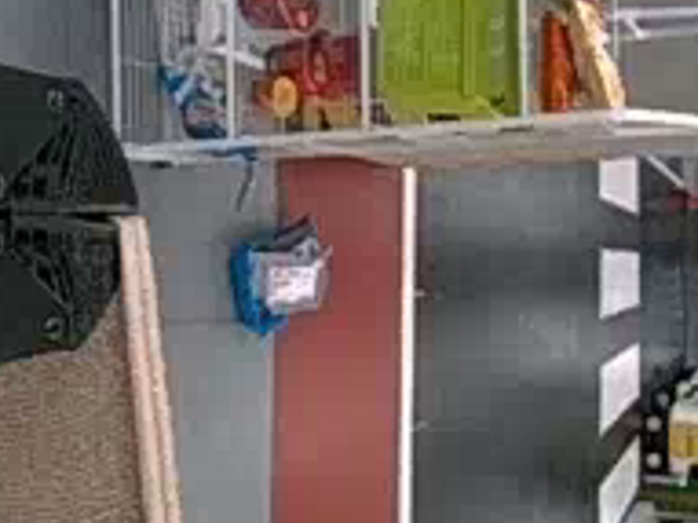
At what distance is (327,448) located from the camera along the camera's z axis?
2536 mm

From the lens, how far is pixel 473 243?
3698mm

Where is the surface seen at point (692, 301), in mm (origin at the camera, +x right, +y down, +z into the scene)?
(5290, 619, 11902)

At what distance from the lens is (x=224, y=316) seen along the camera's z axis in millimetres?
2052

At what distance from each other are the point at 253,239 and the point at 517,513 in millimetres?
2857

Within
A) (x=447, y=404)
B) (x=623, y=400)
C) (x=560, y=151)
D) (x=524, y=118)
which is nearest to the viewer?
(x=524, y=118)

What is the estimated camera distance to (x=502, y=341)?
4.116 metres

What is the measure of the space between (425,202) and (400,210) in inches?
10.00

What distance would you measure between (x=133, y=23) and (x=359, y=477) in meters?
1.708

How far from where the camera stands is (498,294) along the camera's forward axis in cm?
403.0

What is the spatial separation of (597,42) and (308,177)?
4.370 feet

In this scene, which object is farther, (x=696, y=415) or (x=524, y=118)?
(x=696, y=415)

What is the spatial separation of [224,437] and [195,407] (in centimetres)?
15.5

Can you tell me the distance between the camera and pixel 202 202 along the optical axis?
6.427 feet

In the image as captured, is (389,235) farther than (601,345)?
No

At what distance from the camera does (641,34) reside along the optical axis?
5.316 ft

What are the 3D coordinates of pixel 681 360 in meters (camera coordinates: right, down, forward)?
(4.792, 1.419, 11.190)

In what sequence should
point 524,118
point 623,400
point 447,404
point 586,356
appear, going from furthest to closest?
point 623,400, point 586,356, point 447,404, point 524,118

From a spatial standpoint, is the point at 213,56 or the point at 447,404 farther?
the point at 447,404

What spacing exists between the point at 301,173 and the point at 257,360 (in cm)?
56.7

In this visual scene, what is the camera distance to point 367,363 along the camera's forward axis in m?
2.761

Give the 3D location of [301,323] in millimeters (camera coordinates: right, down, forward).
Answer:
(-137, 182, 2390)

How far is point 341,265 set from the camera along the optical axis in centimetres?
258.8
